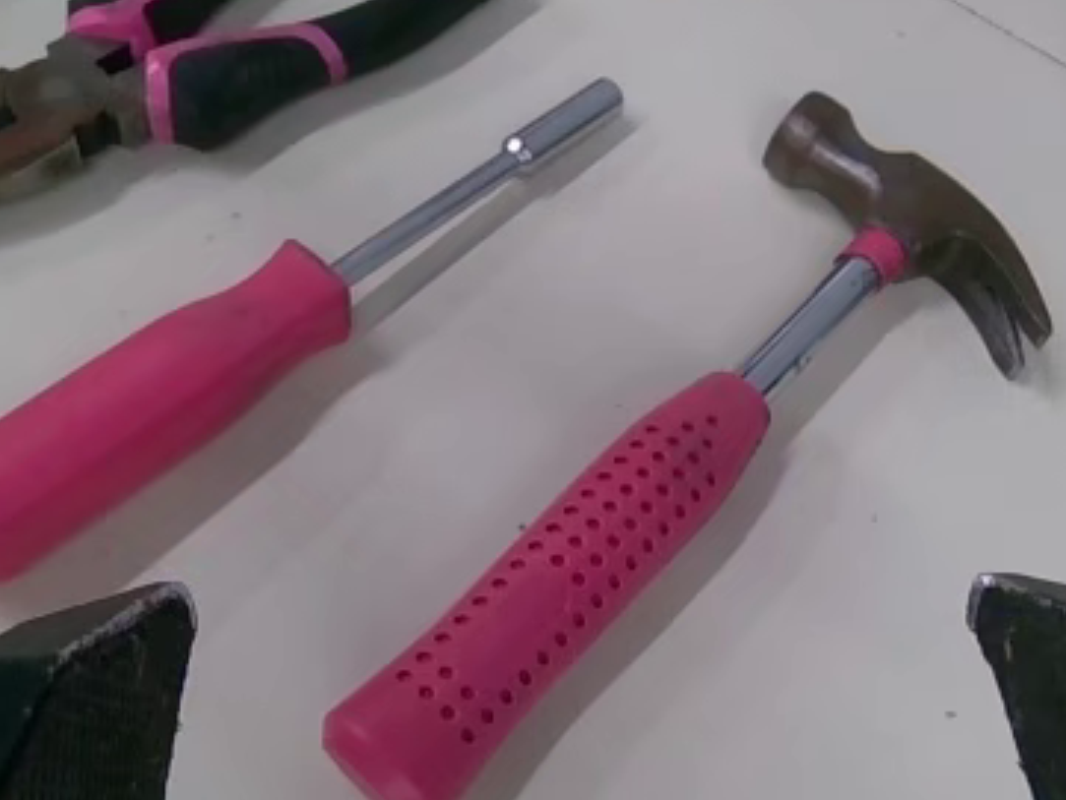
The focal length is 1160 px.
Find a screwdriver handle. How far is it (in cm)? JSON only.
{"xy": [420, 727], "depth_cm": 17.5}
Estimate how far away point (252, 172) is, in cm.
24.0
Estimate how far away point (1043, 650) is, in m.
0.090
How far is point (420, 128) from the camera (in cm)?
24.8
